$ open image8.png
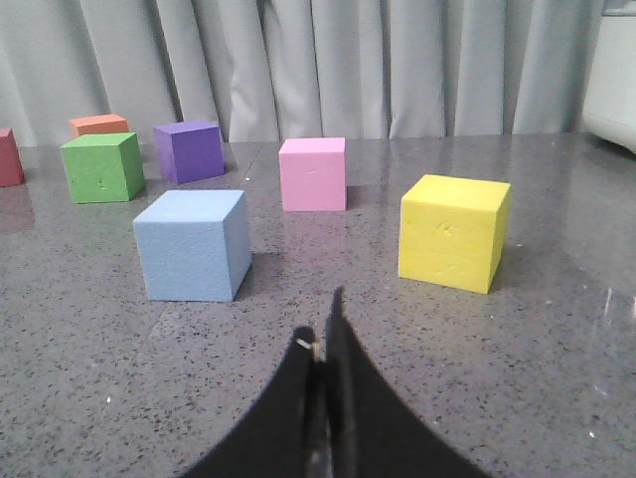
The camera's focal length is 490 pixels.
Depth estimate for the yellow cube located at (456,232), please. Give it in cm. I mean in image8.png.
The distance between the lens and the yellow cube located at (456,232) is 31.9 cm.
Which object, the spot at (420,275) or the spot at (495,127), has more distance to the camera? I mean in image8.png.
Given the spot at (420,275) and the spot at (495,127), the farther one from the lens is the spot at (495,127).
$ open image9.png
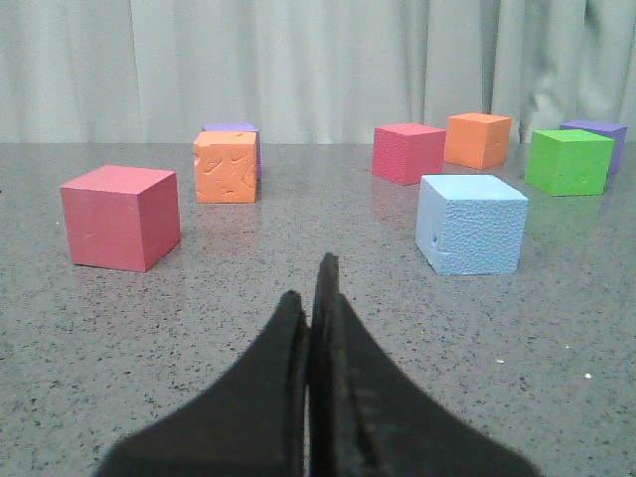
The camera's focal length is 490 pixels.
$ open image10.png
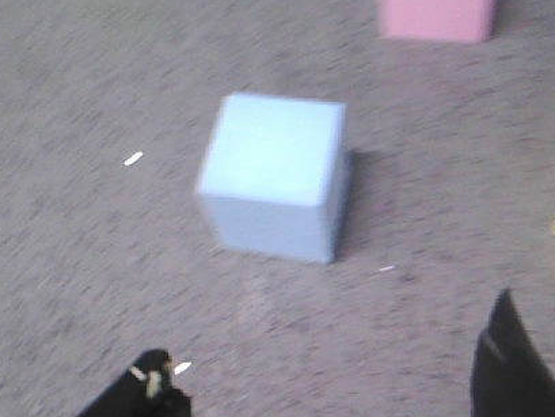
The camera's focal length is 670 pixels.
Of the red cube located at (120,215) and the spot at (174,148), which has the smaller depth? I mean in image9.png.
Depth-wise, of the red cube located at (120,215) and the spot at (174,148), the nearer is the red cube located at (120,215).
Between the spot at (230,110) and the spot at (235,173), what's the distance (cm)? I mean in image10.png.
As the crow flies, the spot at (230,110) to the spot at (235,173) is 3.8 cm.
